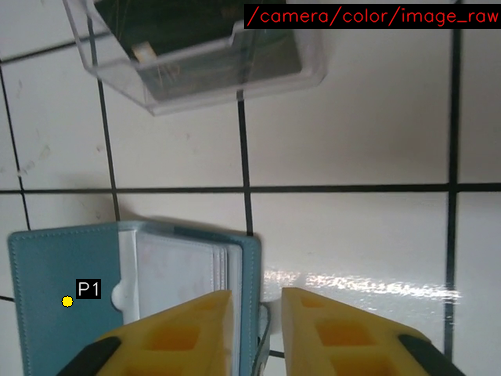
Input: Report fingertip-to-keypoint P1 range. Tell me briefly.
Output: approx 0.156m
